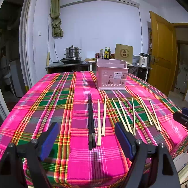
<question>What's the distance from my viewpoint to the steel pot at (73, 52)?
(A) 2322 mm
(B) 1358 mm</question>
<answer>(B)</answer>
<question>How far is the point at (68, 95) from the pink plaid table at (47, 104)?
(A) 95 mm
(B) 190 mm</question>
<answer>(A)</answer>
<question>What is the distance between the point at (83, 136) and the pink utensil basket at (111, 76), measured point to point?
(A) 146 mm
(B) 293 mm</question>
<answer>(B)</answer>
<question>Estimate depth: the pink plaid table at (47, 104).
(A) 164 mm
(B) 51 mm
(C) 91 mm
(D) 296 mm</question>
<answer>(D)</answer>
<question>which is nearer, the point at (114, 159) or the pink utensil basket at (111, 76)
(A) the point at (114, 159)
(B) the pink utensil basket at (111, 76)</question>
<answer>(A)</answer>
